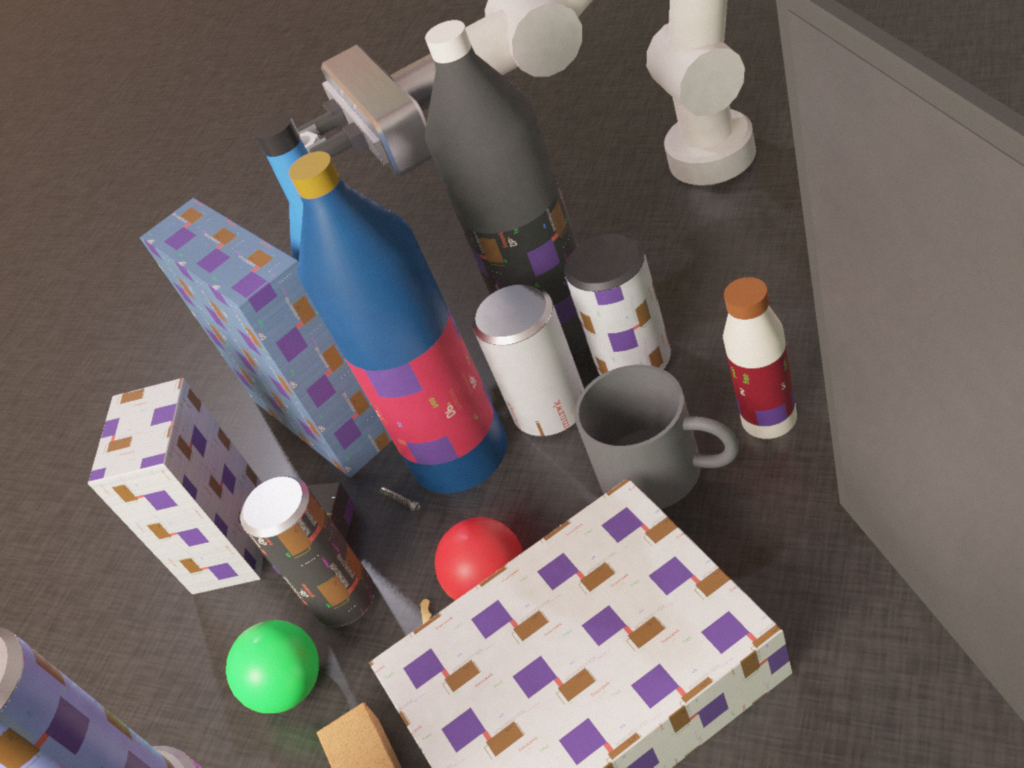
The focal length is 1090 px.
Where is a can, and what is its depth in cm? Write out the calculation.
Location: (308, 550)
Endpoints: (281, 574), (337, 529)
Size in pixels = √((337 - 281)² + (574 - 529)²) = 72 px
Real size ≈ 5.1 cm
Distance from the camera = focal length × real size / size in pixels = 1090 × 5.1 / 72 = 77.2 cm
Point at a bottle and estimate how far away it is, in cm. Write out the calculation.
Location: (758, 360)
Endpoints: (729, 362), (786, 353)
Size in pixels = √((786 - 729)² + (362 - 353)²) = 58 px
Real size ≈ 4.1 cm
Distance from the camera = focal length × real size / size in pixels = 1090 × 4.1 / 58 = 77.1 cm
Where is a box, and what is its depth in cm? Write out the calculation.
Location: (178, 485)
Endpoints: (112, 399), (249, 580)
Size in pixels = √((249 - 112)² + (580 - 399)²) = 227 px
Real size ≈ 18.5 cm
Distance from the camera = focal length × real size / size in pixels = 1090 × 18.5 / 227 = 88.8 cm
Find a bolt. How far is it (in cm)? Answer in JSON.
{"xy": [402, 499], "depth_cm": 91.2}
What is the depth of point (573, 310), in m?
0.948
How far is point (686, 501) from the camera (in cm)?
83.6
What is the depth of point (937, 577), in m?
0.563
